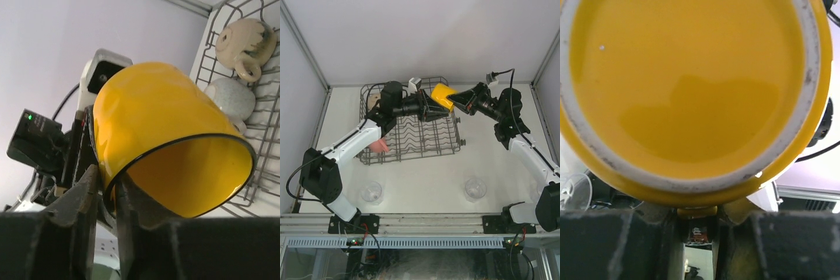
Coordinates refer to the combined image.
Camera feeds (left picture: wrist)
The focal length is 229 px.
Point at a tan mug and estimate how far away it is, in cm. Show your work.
Position in the image: (245, 43)
Opposite edges: (220, 33), (268, 59)
Size in the image = sqrt((268 - 220)**2 + (59 - 33)**2) = 55 px
Real size ~ 10.7 cm
Distance = focal length * real size / size in the image = 229 * 10.7 / 55 = 44.6 cm
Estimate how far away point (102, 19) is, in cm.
74.4
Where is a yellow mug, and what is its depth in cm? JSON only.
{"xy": [166, 134], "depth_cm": 11.0}
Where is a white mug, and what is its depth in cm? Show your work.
Position in the image: (231, 96)
Opposite edges: (216, 79), (249, 115)
Size in the image = sqrt((249 - 216)**2 + (115 - 79)**2) = 49 px
Real size ~ 10.2 cm
Distance = focal length * real size / size in the image = 229 * 10.2 / 49 = 47.7 cm
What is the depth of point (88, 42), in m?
0.753
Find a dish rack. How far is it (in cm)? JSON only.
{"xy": [271, 116], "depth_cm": 43.2}
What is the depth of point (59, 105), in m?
0.785
